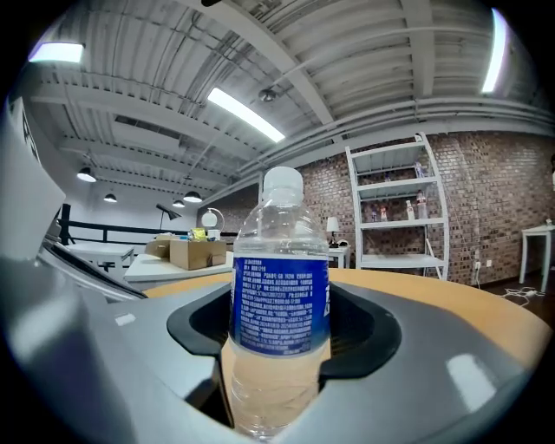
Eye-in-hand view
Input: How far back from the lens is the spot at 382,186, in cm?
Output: 112.9
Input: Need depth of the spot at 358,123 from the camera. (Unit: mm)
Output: 1525
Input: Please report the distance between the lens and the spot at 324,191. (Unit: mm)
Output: 2228
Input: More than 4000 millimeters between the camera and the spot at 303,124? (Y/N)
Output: N
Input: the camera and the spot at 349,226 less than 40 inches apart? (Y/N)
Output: N
